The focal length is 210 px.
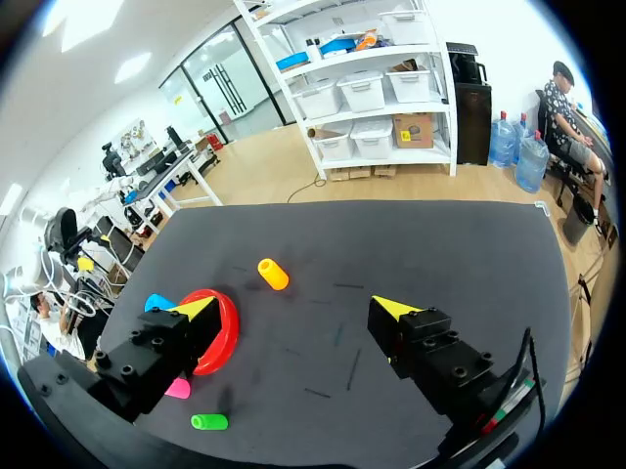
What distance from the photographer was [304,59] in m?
1.031

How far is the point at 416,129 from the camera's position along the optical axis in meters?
1.199

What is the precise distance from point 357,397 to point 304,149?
246.2cm

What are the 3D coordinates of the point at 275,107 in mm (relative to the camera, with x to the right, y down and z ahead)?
(-453, -2140, 3216)

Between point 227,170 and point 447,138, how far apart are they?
9.367 feet

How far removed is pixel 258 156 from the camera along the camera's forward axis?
2774 millimetres

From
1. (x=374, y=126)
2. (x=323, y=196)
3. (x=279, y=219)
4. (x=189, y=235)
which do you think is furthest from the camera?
(x=323, y=196)

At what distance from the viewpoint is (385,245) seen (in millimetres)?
315

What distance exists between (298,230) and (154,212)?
3213 mm

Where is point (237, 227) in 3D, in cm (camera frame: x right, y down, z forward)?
(-16.1, -0.3, 50.7)

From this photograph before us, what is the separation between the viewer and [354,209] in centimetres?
39.6

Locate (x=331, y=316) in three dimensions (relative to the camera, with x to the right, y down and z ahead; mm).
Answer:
(43, 125, 273)

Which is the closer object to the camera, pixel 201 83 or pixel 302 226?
pixel 302 226

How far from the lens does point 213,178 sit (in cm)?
296.7

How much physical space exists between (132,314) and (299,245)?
22.52 inches

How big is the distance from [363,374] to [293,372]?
9.3cm

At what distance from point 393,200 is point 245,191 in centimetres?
203.7

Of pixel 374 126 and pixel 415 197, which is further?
pixel 374 126

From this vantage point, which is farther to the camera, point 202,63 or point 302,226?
point 202,63

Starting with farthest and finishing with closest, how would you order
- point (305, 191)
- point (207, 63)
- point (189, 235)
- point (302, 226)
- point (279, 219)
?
point (207, 63), point (305, 191), point (189, 235), point (279, 219), point (302, 226)

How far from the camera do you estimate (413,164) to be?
1.431m

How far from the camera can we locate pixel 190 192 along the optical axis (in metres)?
3.033

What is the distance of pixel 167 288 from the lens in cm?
45.2
